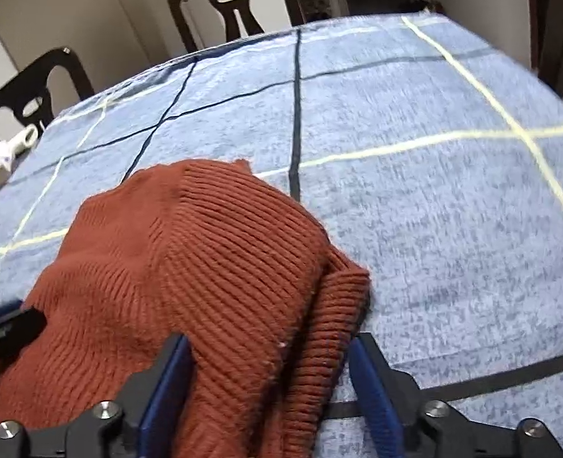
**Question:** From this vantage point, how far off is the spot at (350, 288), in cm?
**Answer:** about 14.0 centimeters

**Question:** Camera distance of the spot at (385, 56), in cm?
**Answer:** about 33.3 centimeters

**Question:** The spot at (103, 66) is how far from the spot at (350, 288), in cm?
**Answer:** about 128.0 centimeters

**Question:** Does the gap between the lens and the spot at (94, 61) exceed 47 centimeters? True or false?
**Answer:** true

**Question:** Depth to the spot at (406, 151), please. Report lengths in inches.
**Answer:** about 8.3 inches

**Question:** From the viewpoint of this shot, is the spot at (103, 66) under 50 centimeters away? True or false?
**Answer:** false

